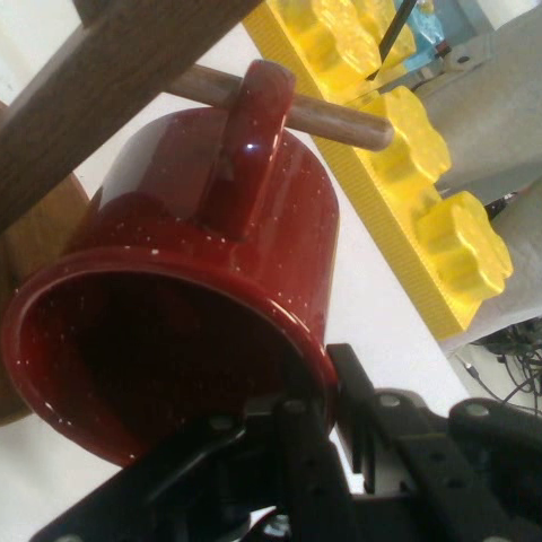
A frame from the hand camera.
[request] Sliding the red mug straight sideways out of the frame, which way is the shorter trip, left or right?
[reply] left
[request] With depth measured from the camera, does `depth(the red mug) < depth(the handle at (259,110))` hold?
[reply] no
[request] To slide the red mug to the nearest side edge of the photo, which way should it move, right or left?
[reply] left
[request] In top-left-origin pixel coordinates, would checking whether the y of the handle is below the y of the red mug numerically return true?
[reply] yes
